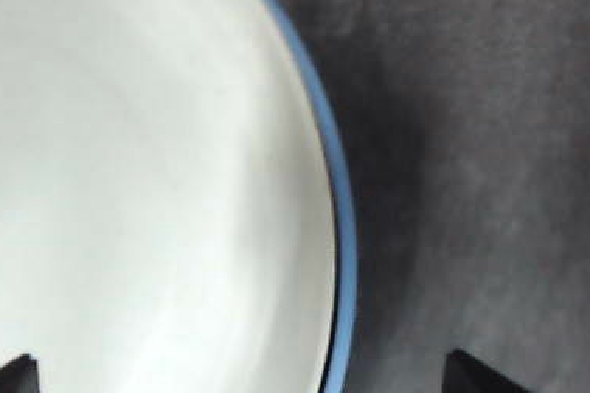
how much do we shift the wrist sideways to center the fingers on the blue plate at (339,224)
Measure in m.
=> Right by 0.020 m
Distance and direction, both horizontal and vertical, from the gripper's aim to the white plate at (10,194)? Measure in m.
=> Left by 0.067 m, then up by 0.003 m
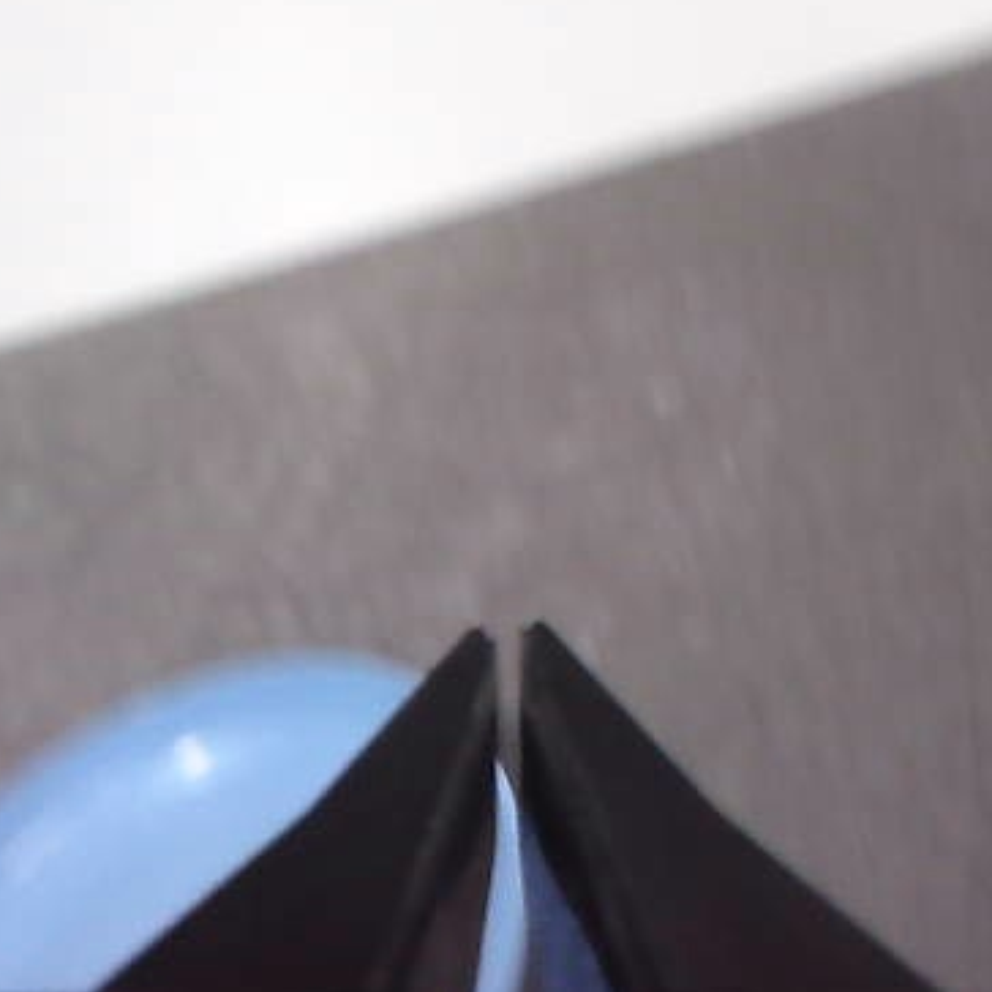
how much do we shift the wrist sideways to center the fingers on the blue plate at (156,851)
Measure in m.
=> Left by 0.101 m
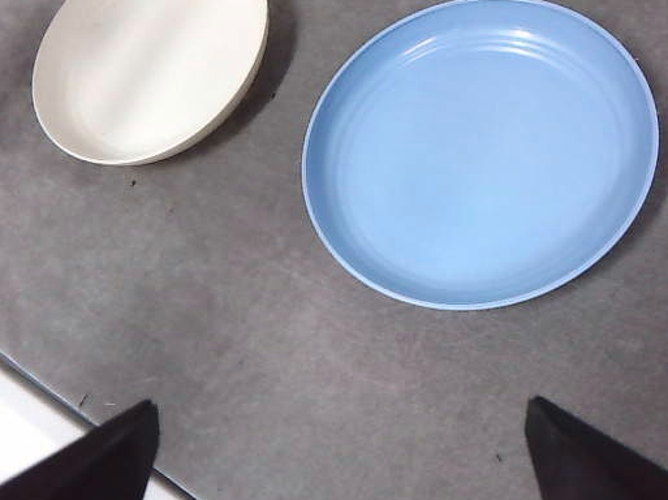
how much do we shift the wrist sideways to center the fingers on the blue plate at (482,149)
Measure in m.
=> Right by 0.085 m
